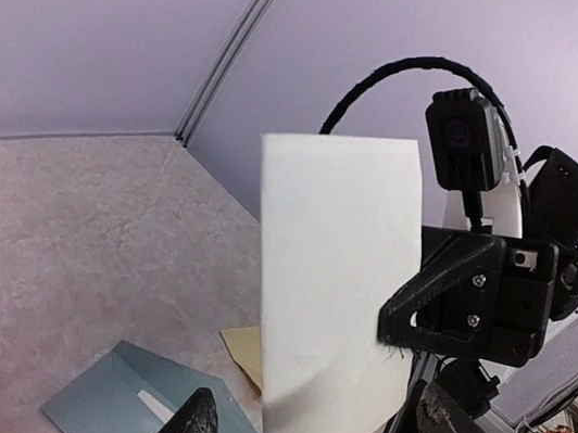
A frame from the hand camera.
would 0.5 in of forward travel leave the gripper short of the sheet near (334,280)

yes

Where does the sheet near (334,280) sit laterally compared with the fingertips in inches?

It's 0.2 in right.

